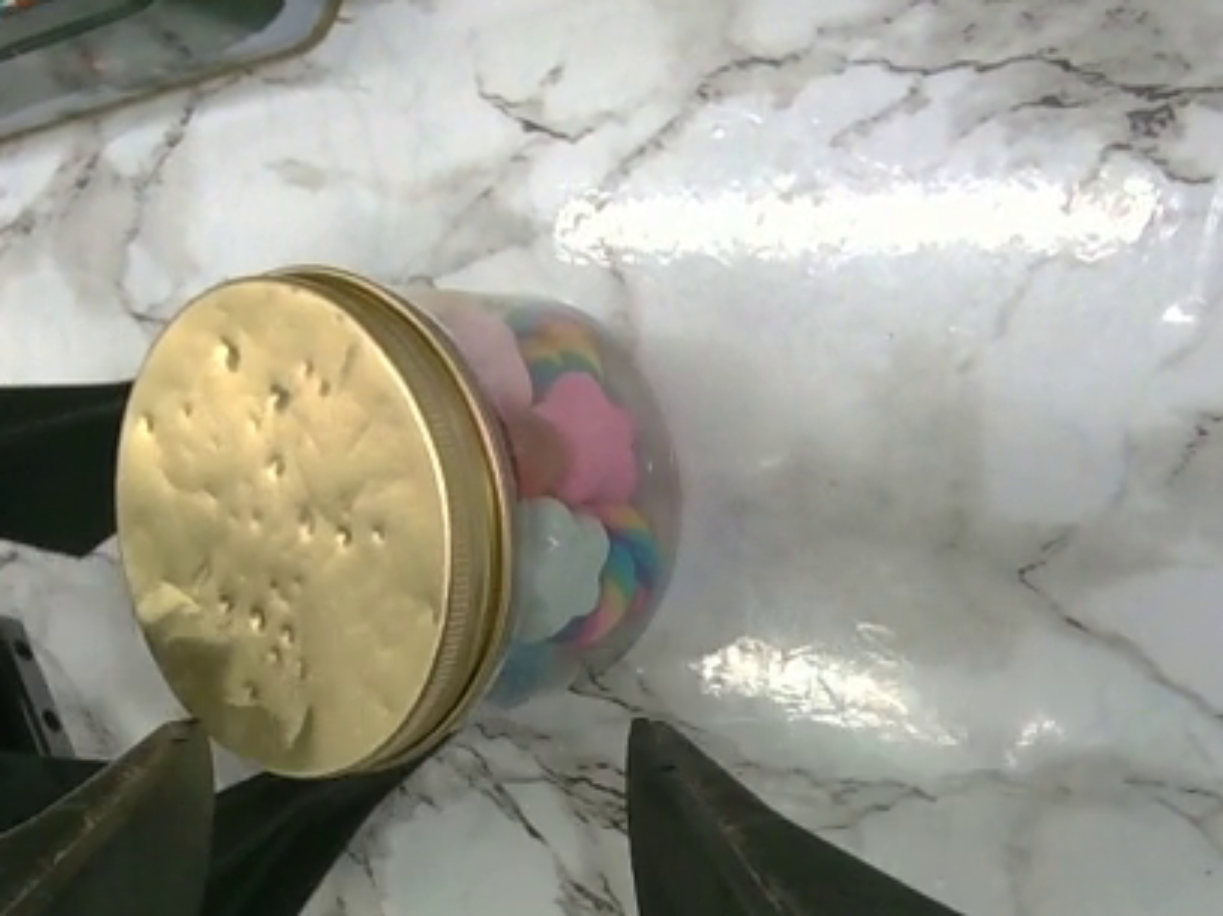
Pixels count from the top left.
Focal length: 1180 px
The longest side of the jar at 401,500 is approximately 102mm.
The real-world width of the jar at 401,500 is close to 73mm.
The distance between the lens and the jar at 401,500 is 173mm.
